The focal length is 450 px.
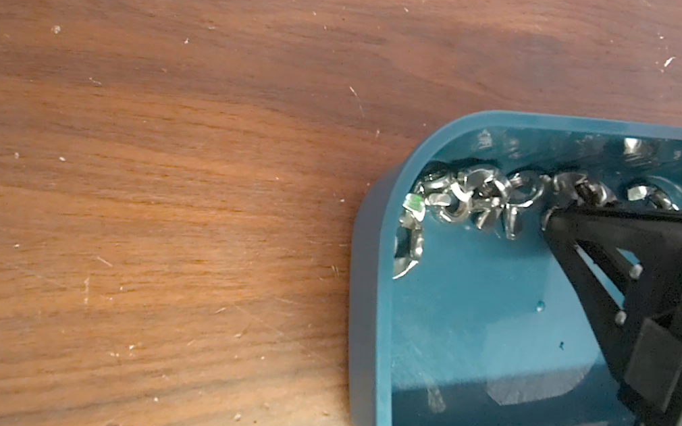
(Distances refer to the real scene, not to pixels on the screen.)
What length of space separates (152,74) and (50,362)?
11.3 centimetres

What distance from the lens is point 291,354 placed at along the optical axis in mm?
210

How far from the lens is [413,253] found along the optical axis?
0.215 meters

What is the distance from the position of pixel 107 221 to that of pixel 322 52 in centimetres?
11.6

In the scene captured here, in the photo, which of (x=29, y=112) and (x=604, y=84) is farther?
(x=604, y=84)

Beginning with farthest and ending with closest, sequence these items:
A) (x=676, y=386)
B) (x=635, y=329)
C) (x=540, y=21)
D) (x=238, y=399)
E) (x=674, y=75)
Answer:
1. (x=674, y=75)
2. (x=540, y=21)
3. (x=238, y=399)
4. (x=635, y=329)
5. (x=676, y=386)

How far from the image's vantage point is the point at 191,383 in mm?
197

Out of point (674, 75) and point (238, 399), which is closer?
point (238, 399)

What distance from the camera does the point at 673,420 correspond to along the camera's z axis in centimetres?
15.0

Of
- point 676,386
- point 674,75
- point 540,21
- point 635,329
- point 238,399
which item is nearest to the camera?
point 676,386

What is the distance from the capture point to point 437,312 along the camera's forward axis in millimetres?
229

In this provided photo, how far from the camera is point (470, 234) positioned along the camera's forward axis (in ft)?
0.767

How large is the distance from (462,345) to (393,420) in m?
0.048

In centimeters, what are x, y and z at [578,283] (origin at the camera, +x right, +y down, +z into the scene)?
(11.4, 3.1, 21.8)

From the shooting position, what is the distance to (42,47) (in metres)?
0.177

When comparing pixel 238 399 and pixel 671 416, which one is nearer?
pixel 671 416

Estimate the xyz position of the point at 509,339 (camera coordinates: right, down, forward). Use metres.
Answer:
(0.089, 0.062, 0.243)

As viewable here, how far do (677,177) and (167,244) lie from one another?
0.276 m

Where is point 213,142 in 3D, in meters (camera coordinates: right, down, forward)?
(-0.055, -0.028, 0.198)

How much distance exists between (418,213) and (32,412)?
17.3 cm

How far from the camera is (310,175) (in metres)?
0.211

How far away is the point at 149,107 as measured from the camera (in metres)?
0.190

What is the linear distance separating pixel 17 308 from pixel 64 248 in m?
0.025
